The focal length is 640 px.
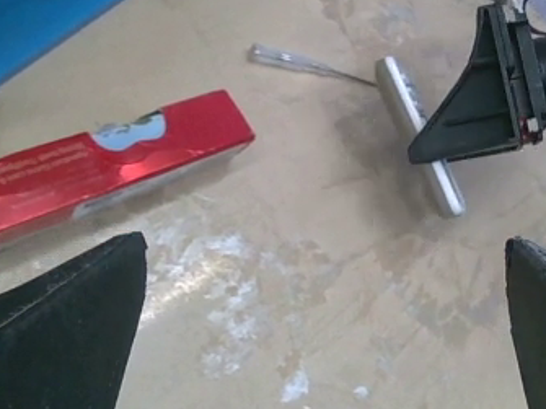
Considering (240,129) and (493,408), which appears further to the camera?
(493,408)

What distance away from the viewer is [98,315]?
126 mm

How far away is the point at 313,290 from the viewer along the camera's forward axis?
0.454 meters

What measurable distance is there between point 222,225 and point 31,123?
14.0 cm

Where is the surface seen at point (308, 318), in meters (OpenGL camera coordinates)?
(0.026, -0.077, -0.442)

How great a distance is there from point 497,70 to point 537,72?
0.027 meters

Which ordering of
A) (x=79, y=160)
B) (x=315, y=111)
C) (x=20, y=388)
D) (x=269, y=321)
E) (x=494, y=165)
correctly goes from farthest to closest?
(x=494, y=165)
(x=315, y=111)
(x=269, y=321)
(x=79, y=160)
(x=20, y=388)

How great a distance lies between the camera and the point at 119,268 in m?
0.136

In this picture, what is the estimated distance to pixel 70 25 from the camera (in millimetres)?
457

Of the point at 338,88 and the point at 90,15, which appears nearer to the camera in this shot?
the point at 90,15

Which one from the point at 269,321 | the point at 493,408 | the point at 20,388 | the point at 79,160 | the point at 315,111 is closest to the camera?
the point at 20,388

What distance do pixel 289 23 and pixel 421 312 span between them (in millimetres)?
274

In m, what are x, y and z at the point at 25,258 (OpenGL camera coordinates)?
(-0.141, -0.030, -0.391)

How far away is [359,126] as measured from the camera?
539mm

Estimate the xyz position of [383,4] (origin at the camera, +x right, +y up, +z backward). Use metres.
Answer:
(0.113, 0.204, -0.625)

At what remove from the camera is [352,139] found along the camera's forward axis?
529 millimetres

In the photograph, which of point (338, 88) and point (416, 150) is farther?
point (338, 88)

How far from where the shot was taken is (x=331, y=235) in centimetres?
47.9

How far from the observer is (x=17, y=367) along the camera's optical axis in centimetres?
9.8

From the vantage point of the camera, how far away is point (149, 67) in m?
0.482

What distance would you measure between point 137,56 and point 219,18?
8.6cm

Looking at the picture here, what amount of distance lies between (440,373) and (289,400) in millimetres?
121

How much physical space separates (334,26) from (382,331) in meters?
0.285
